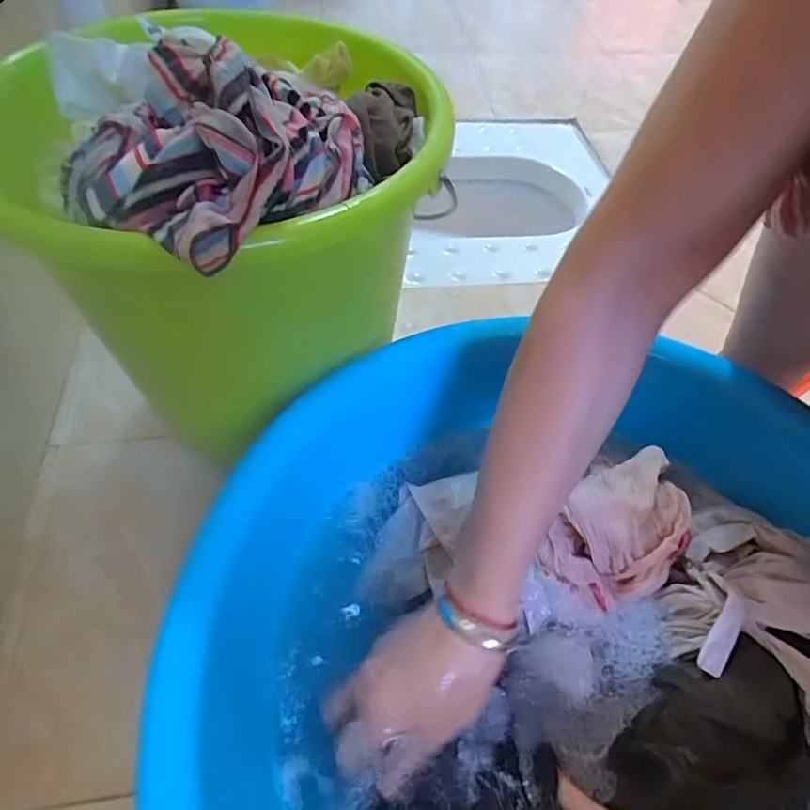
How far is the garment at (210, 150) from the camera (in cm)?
28.8
